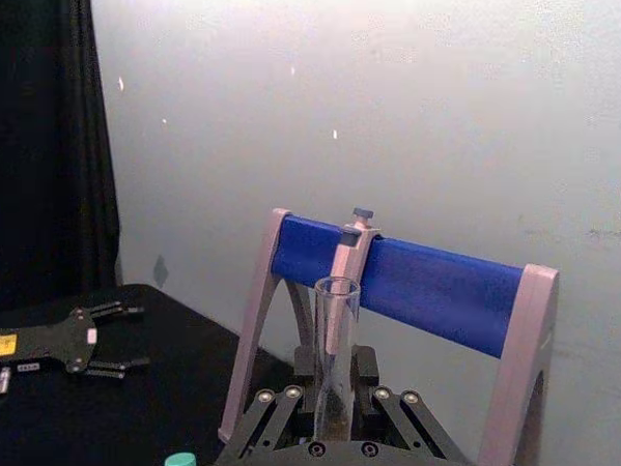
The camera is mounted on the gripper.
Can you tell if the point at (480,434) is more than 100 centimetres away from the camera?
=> No.
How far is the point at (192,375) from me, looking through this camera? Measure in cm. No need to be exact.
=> 61 centimetres.
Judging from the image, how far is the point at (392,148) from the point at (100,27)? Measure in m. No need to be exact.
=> 0.81 metres.
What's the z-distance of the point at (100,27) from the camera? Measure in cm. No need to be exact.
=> 92 centimetres.
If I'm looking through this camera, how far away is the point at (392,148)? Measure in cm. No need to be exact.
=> 47 centimetres.
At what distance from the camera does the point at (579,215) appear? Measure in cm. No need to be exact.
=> 36 centimetres.
